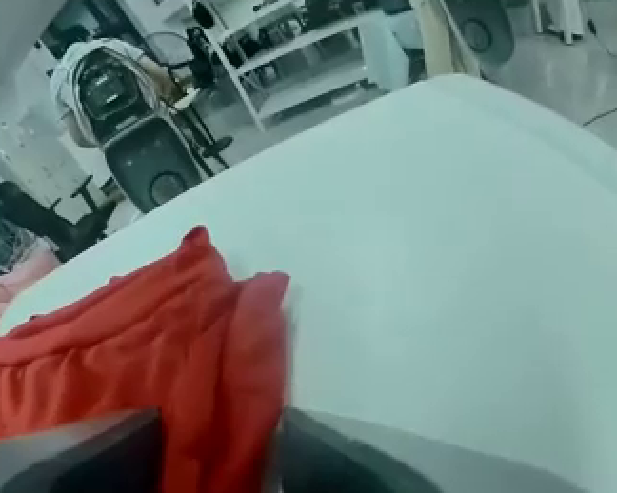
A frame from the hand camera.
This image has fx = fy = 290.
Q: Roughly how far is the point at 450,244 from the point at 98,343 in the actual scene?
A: 0.7 ft.
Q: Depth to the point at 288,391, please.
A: 0.4 ft.
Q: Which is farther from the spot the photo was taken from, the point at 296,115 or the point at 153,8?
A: The point at 153,8.
